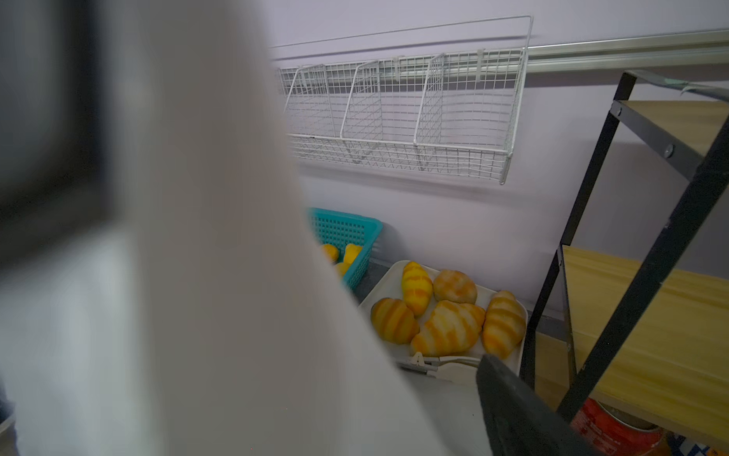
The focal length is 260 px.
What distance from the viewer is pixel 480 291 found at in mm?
519

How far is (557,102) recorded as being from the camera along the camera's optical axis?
14.59 inches

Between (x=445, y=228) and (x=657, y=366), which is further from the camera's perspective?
(x=445, y=228)

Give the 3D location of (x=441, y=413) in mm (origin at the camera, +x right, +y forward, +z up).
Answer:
(103, 358, -232)

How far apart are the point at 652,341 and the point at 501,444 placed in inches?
10.23

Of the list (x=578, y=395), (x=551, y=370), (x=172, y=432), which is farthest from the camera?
(x=551, y=370)

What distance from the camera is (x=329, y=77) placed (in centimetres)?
48.2

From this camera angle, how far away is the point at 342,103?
51.7 cm

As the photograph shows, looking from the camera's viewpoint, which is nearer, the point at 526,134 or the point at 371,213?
the point at 526,134

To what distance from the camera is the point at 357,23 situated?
43.1cm

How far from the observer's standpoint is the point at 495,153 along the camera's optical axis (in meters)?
0.28

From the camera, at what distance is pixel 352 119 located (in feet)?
1.71

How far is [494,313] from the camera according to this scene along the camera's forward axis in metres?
0.45

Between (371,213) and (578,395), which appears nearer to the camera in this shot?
(578,395)

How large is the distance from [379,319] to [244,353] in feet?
1.07

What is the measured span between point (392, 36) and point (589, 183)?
346 millimetres

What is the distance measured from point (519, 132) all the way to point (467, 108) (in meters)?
0.09

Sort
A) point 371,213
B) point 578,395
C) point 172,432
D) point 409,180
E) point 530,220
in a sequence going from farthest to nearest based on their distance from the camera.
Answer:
point 371,213, point 409,180, point 530,220, point 578,395, point 172,432

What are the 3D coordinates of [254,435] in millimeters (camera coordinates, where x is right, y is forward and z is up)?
(-51, 126, -91)

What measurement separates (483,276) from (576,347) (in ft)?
1.06

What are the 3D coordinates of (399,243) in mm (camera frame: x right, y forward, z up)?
(83, 617, -34)

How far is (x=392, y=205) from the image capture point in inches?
22.93

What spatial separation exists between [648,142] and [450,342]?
1.071ft
